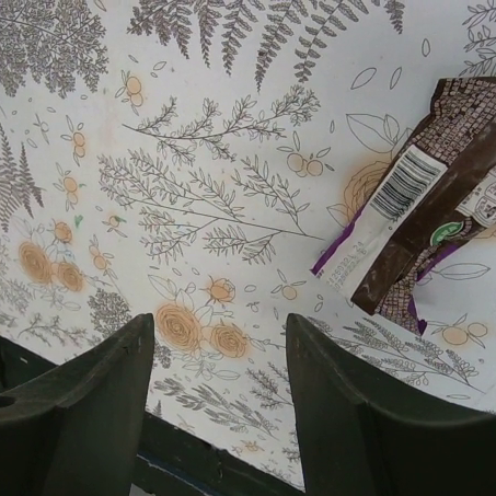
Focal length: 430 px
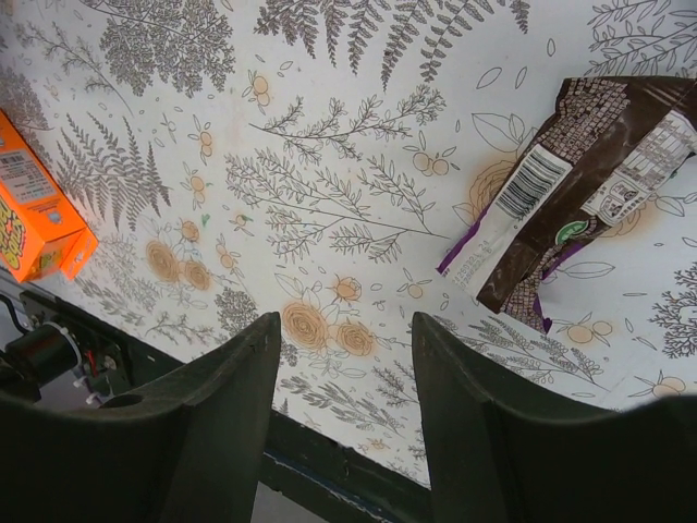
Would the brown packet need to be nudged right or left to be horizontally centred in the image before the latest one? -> left
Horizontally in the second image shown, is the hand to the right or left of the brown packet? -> left
